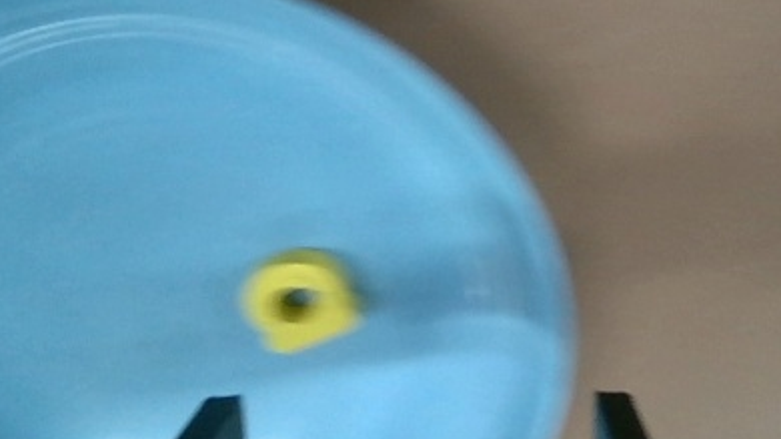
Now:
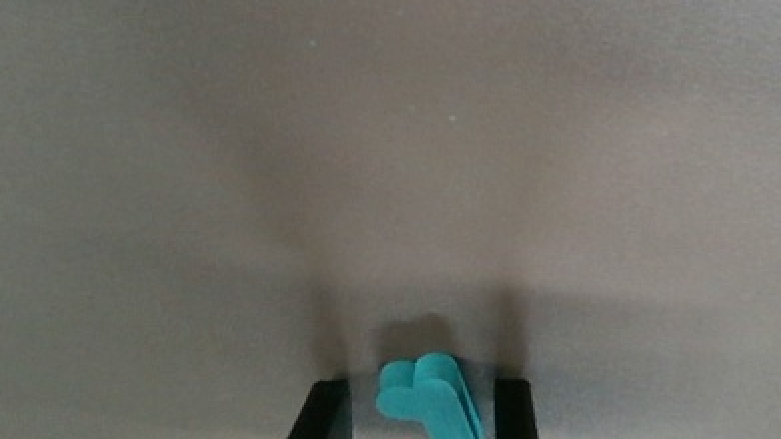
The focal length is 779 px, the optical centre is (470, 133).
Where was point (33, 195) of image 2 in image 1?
out of view
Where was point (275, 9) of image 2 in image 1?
out of view
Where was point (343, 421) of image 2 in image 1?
on the gripper
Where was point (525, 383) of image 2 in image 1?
on the gripper
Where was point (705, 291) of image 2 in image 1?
out of view
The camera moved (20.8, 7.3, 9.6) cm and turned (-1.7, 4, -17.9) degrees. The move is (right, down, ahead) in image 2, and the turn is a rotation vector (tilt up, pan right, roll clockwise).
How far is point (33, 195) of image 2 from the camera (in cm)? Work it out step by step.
In image 1: out of view, so can't triangulate
Estimated depth ≈ 14.0 cm
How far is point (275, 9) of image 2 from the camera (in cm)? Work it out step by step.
In image 1: out of view, so can't triangulate
Estimated depth ≈ 12.6 cm
